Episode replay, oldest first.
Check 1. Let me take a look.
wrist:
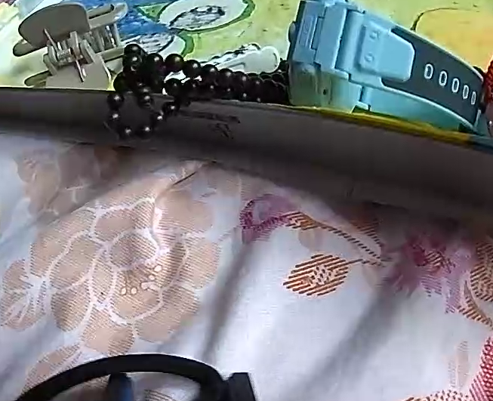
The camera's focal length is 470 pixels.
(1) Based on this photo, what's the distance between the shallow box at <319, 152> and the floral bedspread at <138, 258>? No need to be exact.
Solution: I get 7 cm.
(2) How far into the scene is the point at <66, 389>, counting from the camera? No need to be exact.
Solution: 12 cm.
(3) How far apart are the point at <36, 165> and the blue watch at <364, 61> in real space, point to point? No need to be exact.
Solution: It comes to 15 cm.
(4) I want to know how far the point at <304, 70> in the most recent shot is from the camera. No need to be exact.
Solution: Looks like 14 cm.
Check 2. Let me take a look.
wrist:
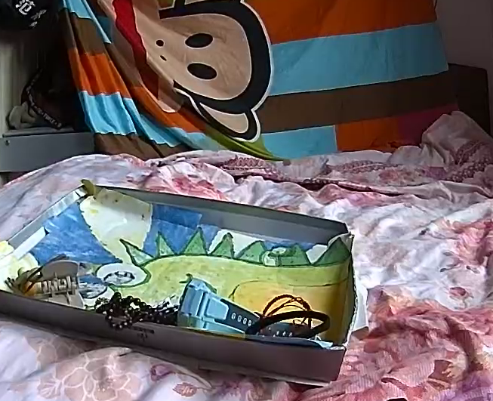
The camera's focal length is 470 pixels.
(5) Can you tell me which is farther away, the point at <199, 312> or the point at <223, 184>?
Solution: The point at <223, 184> is further.
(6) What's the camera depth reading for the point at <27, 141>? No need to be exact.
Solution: Depth: 149 cm.
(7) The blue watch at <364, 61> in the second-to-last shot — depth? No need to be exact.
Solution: 13 cm.
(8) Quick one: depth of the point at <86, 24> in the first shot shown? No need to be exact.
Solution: 20 cm from the camera.
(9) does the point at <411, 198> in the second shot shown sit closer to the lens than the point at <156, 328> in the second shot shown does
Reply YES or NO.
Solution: NO
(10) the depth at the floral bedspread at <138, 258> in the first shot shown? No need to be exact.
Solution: Its depth is about 15 cm.
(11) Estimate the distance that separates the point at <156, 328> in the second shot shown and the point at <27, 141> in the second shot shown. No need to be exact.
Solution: That's roughly 137 cm.
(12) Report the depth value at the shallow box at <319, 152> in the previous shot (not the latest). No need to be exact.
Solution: The depth is 15 cm.
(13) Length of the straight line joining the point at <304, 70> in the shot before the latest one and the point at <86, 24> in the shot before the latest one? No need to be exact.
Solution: About 12 cm.
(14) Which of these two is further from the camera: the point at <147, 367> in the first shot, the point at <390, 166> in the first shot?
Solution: The point at <390, 166> in the first shot sits farther back.
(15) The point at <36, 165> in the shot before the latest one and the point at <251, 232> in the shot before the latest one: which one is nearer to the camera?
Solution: The nearer one is the point at <251, 232> in the shot before the latest one.
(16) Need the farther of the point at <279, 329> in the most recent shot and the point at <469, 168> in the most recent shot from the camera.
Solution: Probably the point at <469, 168> in the most recent shot.
